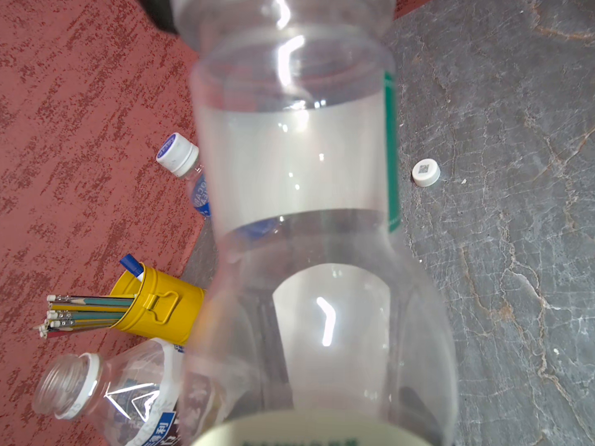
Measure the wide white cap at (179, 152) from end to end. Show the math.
Real size ≈ 3.0 cm
Edges: (167, 169), (189, 140)
Size in pixels = √((189 − 167)² + (169 − 140)²) = 36 px
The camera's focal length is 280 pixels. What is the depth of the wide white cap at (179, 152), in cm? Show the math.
Distance from the camera = focal length × real size ÷ size in pixels = 280 × 3.0 ÷ 36 = 23.3 cm
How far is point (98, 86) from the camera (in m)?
0.499
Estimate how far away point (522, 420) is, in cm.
19.8
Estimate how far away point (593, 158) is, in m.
0.245
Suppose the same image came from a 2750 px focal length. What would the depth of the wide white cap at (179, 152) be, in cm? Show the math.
Distance from the camera = focal length × real size ÷ size in pixels = 2750 × 3.0 ÷ 36 = 229.2 cm
